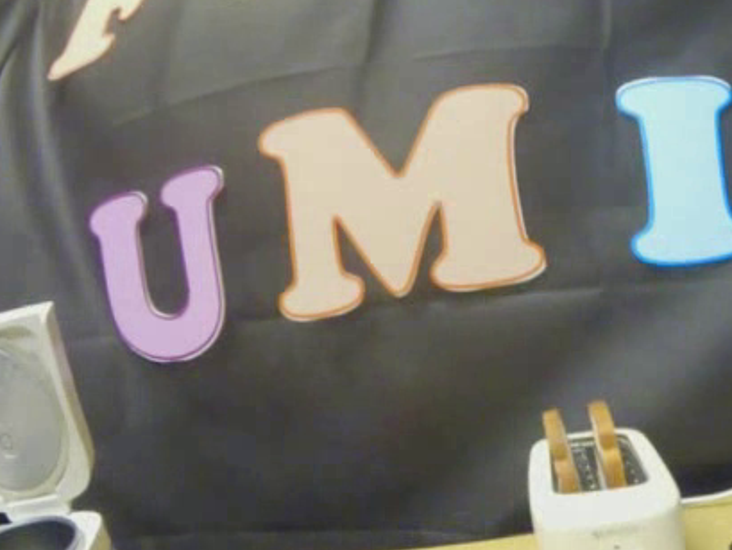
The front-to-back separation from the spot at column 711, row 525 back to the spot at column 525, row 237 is 8.8 in.
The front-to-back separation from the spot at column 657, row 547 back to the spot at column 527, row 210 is 15.6 in.
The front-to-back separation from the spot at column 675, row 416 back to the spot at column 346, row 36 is 6.2 in.
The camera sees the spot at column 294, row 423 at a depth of 32.4 in.
